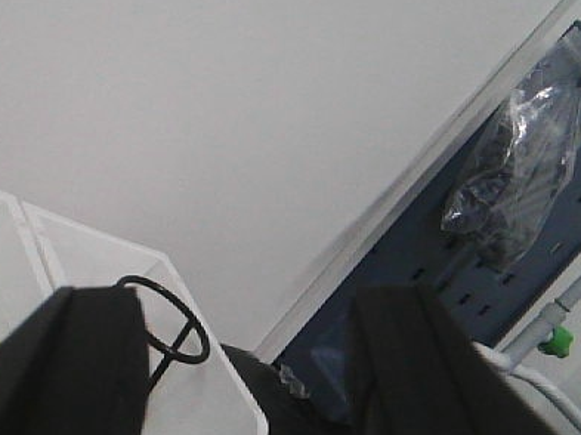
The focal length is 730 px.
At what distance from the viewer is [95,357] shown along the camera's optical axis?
0.093m

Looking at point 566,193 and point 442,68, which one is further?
point 566,193

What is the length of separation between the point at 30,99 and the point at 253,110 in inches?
9.08

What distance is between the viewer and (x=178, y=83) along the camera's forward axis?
2.125 feet

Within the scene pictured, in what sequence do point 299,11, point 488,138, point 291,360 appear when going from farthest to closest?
1. point 291,360
2. point 488,138
3. point 299,11

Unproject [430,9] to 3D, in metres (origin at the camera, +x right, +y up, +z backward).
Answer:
(0.147, 0.218, -0.764)

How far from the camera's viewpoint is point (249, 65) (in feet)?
2.241

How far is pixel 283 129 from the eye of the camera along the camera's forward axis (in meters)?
0.762

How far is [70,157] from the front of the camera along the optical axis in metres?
0.633

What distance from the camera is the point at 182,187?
0.739 metres

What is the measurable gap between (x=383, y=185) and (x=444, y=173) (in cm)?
8.0

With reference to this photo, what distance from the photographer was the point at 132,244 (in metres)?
0.616

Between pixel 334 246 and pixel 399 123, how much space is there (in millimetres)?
173

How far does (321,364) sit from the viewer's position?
91.5cm

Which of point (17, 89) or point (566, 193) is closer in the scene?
point (17, 89)

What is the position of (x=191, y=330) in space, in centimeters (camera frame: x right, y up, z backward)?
(-7.6, -8.6, -56.2)

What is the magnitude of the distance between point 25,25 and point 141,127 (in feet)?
0.509

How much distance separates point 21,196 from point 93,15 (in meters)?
0.177

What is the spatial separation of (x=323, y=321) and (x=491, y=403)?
2.797ft

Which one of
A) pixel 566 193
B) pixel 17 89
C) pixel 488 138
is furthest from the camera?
pixel 566 193

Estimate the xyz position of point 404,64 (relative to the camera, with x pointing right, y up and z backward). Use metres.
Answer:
(0.123, 0.166, -0.791)

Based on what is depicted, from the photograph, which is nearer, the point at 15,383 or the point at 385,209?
the point at 15,383

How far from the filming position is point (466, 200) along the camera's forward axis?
2.722 feet
